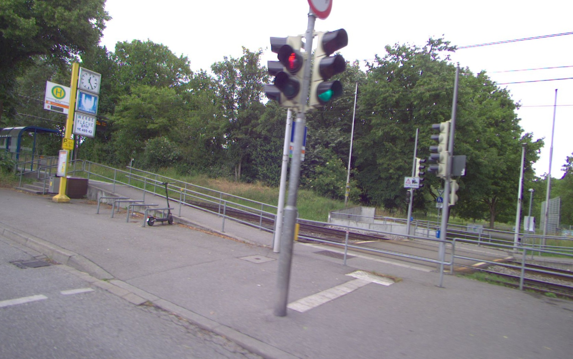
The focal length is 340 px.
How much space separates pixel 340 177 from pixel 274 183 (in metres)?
4.78

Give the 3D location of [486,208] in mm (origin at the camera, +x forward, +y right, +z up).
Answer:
(54740, 32445, -4527)

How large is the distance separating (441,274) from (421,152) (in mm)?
14193

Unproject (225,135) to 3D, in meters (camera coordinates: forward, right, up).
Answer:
(27.45, -4.96, 3.37)

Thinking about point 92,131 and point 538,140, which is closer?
point 92,131

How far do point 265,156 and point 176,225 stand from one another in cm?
1449

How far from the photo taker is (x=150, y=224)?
31.4 ft

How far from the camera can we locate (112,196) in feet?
42.8

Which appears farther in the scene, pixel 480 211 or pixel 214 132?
pixel 480 211

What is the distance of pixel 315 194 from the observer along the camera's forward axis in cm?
2396

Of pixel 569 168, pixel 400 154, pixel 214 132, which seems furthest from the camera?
pixel 569 168

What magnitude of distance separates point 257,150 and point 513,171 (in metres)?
22.7

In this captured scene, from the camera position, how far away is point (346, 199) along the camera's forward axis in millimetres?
21287

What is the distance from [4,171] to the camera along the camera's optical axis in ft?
50.6

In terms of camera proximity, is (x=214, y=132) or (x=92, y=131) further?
(x=214, y=132)

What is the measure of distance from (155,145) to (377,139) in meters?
19.6

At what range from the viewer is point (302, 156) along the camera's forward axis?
4.03 m

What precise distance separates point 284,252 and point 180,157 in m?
24.9

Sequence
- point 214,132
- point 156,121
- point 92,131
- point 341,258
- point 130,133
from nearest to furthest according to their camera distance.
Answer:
point 341,258 < point 92,131 < point 214,132 < point 156,121 < point 130,133

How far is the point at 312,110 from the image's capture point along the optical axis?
3979 mm

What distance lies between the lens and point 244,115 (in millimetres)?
24958

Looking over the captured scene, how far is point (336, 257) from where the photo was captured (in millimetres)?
9018

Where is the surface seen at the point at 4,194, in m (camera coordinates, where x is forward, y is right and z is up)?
(12.32, -10.31, -0.53)
